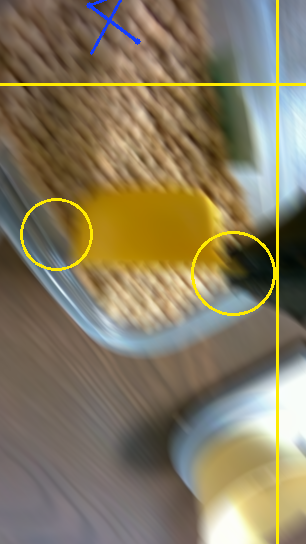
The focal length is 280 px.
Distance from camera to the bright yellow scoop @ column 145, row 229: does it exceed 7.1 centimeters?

Yes.

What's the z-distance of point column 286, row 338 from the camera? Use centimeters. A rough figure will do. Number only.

28

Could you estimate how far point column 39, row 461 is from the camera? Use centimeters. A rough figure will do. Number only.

27

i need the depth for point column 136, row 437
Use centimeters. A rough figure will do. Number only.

28

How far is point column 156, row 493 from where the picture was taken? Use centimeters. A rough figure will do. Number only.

34

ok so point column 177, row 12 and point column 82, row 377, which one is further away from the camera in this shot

point column 82, row 377

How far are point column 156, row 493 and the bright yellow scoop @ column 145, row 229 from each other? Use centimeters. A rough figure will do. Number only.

38

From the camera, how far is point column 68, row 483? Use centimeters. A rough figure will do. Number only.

29

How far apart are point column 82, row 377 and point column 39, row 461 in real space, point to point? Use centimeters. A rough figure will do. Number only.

11

